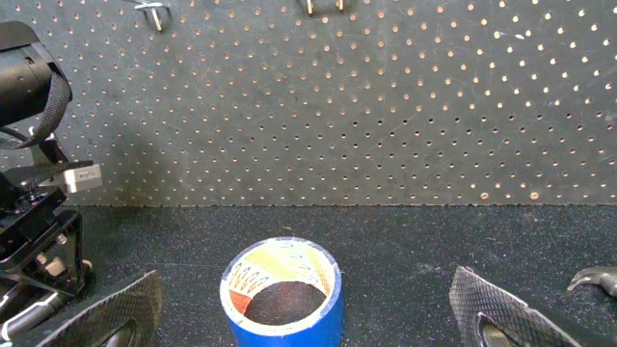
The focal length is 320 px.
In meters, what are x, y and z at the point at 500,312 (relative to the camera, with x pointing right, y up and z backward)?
(0.047, -0.033, -0.075)

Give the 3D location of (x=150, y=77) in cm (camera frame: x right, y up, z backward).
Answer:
(-17.1, 10.9, -34.4)

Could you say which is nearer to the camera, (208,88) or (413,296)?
(413,296)

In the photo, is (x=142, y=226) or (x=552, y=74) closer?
(x=552, y=74)

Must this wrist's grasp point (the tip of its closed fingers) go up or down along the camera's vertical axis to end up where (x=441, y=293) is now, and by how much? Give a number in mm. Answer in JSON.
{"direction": "down", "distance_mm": 68}

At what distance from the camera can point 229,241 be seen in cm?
35.0

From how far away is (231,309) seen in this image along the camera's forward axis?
0.690ft

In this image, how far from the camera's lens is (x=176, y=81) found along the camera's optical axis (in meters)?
0.343

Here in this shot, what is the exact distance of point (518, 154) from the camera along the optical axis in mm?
332

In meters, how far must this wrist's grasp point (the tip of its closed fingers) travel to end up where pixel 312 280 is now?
0.191

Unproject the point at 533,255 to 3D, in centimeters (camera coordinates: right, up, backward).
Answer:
(21.0, -7.4, -29.0)

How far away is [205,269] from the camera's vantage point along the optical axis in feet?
1.040

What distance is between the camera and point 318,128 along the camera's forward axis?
1.138 ft

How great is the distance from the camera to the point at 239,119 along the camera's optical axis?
0.354 meters

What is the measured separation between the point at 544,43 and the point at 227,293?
0.346 metres

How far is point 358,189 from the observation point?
0.374 m

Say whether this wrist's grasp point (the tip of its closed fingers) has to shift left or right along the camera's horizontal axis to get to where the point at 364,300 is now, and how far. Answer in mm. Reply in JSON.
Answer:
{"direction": "right", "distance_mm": 49}

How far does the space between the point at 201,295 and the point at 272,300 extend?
0.067m

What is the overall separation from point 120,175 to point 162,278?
174 mm

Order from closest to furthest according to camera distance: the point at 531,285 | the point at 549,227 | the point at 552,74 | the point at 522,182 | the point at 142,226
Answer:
the point at 531,285, the point at 552,74, the point at 549,227, the point at 522,182, the point at 142,226

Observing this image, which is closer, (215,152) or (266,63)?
(266,63)

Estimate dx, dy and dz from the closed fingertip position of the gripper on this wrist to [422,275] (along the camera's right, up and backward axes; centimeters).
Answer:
(10.4, -5.9, -18.5)

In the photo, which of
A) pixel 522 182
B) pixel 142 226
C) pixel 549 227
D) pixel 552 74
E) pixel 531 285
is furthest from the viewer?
pixel 142 226

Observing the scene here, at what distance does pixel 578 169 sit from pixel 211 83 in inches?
15.75

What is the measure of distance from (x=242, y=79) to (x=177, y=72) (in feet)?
0.235

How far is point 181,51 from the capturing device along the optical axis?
0.327 metres

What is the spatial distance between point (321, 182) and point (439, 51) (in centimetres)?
18.4
